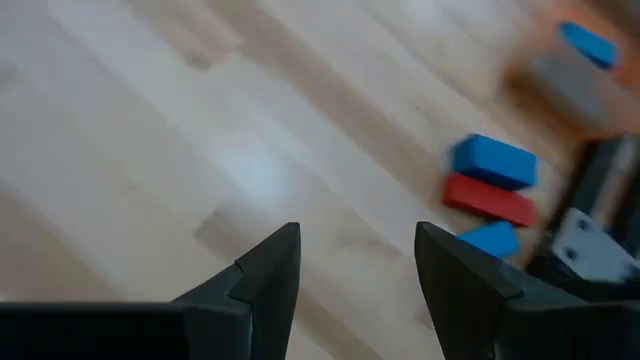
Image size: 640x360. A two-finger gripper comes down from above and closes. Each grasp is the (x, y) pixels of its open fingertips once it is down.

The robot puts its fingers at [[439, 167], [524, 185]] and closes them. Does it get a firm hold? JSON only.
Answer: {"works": true}

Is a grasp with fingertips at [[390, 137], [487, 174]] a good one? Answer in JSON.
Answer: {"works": false, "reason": "finger_hits_object"}

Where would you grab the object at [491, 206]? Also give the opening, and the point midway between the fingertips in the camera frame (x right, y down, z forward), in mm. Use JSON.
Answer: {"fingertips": [[437, 174], [530, 192]], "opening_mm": 90, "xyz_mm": [133, 1, 268]}

